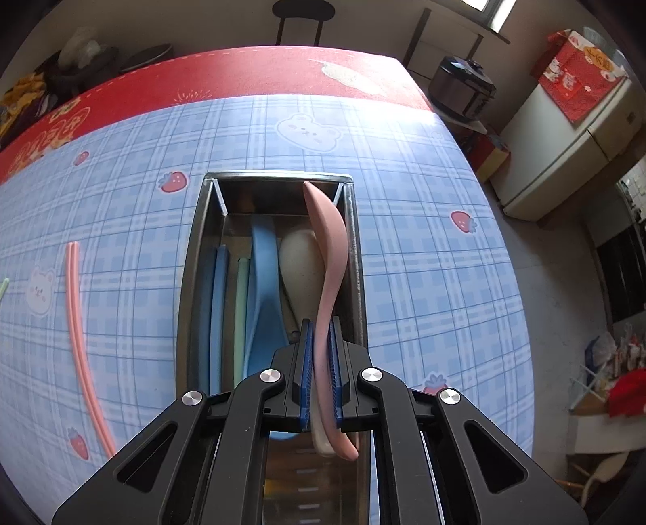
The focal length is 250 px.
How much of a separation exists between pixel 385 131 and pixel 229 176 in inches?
7.43

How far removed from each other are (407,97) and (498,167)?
1.42m

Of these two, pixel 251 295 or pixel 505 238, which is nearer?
pixel 251 295

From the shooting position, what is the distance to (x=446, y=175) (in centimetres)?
23.0

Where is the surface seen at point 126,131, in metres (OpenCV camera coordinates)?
(-0.234, -0.167, 0.201)

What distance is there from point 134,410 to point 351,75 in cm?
45.6

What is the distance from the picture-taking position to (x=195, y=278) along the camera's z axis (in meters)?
0.12

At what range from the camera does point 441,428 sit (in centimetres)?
5.2

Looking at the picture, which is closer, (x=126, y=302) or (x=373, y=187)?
(x=126, y=302)

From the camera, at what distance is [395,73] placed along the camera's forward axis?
1.034ft

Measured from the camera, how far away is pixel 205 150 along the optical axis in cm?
19.9

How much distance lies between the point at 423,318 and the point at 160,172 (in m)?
0.26

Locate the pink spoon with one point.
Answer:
[329, 258]

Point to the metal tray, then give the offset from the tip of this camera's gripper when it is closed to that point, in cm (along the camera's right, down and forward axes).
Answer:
[201,242], offset (-6.6, -5.1, -0.2)

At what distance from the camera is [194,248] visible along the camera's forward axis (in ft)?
0.41

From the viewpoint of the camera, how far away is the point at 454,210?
213 millimetres

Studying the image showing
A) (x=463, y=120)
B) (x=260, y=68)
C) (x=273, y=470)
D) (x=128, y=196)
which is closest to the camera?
(x=273, y=470)

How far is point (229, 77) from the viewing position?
0.833ft

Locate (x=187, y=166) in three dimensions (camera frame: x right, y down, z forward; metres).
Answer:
(-0.118, -0.092, 0.190)
